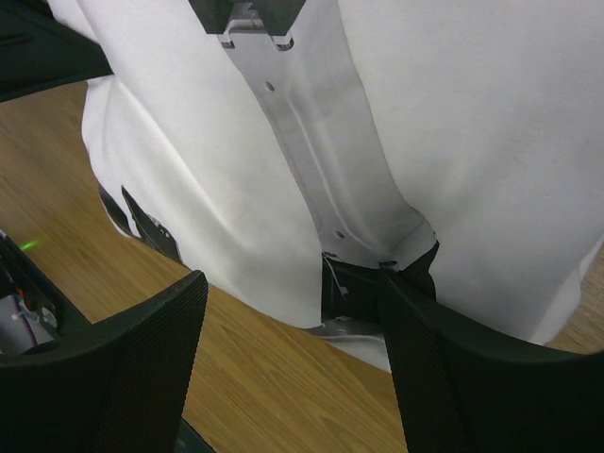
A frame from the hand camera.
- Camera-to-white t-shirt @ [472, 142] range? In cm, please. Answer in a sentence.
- From the look of it, the white t-shirt @ [472, 142] is 9.6 cm from the camera.
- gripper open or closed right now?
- Open, fingers apart
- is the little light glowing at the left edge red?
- No, it's green
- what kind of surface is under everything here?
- It's a brown wood-grain surface, like a table or floor.
